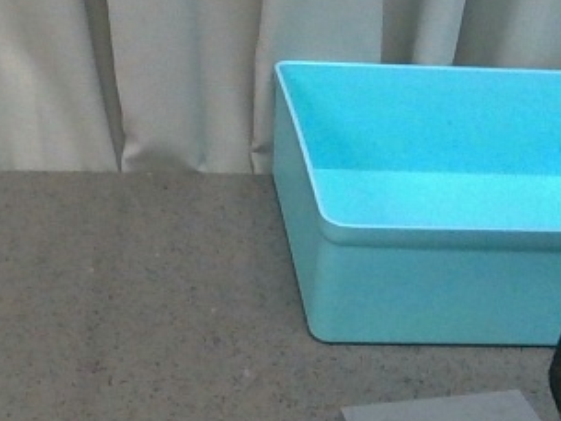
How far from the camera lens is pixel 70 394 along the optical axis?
0.426 metres

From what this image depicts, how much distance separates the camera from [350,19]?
608 millimetres

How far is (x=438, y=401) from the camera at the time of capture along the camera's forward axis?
1.165ft

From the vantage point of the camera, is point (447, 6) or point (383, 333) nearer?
point (383, 333)

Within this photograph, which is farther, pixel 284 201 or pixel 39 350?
pixel 284 201

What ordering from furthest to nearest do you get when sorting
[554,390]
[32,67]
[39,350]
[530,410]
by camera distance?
[32,67]
[39,350]
[530,410]
[554,390]

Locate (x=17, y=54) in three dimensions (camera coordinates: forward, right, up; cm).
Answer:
(58.1, -21.6, 12.9)

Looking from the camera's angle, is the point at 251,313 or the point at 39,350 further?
the point at 251,313

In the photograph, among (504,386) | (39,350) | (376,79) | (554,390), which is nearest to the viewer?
(554,390)

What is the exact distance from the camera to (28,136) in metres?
0.620

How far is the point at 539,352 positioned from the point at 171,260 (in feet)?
0.854

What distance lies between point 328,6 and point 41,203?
11.12 inches

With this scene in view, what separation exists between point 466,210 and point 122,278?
302 mm

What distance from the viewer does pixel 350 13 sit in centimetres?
60.6

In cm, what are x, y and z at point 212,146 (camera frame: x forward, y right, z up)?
(66.0, -6.2, 5.7)

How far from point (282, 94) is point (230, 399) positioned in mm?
246

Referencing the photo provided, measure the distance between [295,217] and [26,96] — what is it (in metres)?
0.255

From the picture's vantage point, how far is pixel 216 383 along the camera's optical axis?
45.1cm

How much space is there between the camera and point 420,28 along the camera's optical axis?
0.636m

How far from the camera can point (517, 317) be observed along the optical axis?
49.4 cm

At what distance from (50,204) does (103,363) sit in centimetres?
19.3

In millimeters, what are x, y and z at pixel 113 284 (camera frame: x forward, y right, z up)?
(518, -120, -53)

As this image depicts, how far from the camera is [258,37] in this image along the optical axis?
0.601 m
